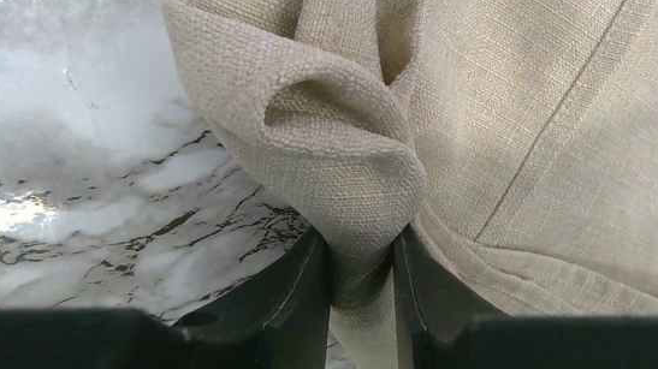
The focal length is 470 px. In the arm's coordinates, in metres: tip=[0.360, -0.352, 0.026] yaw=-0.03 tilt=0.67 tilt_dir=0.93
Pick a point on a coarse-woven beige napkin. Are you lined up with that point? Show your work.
Coarse-woven beige napkin: pixel (517, 67)
Going straight down, the gripper lands at: (363, 232)
Offset right in the image ≈ 0.062 m
Offset up in the image ≈ 0.047 m
Image right, in the arm's axes = (cos(yaw), sin(yaw)) = (cos(-0.03), sin(-0.03)) = (1.000, -0.030)
Image up, in the arm's axes = (-sin(yaw), cos(yaw)) = (0.030, 1.000)
Move = offset right × image right + offset up × image up = 0.062 × (1.000, -0.030) + 0.047 × (0.030, 1.000) = (0.063, 0.045) m
New position = tip + move = (0.360, -0.352) + (0.063, 0.045) = (0.423, -0.307) m
Distance to move = √(0.063² + 0.045²) = 0.077 m
Lined up (within 0.02 m)? 0.077 ≥ 0.02, so no
